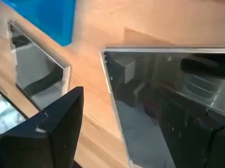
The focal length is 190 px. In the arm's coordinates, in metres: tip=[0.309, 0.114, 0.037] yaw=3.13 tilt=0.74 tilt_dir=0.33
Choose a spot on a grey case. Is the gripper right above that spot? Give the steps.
Grey case: at (139, 100)
Where the gripper would land: (159, 65)
Gap right in the image ≈ -0.011 m
Gap up in the image ≈ -0.042 m
Image right, in the arm's axes = (cos(yaw), sin(yaw)) = (cos(3.13), sin(3.13)) = (-1.000, 0.012)
Image up, in the arm's axes = (-sin(yaw), cos(yaw)) = (-0.012, -1.000)
Move = gap right × image right + gap up × image up = -0.011 × (-1.000, 0.012) + (-0.042) × (-0.012, -1.000) = (0.012, 0.042) m
Goal = tip + move = (0.309, 0.114) + (0.012, 0.042) = (0.321, 0.156) m
Distance to move = √(0.012² + 0.042²) = 0.044 m
Lined up (within 0.02 m)? 0.044 ≥ 0.02, so no
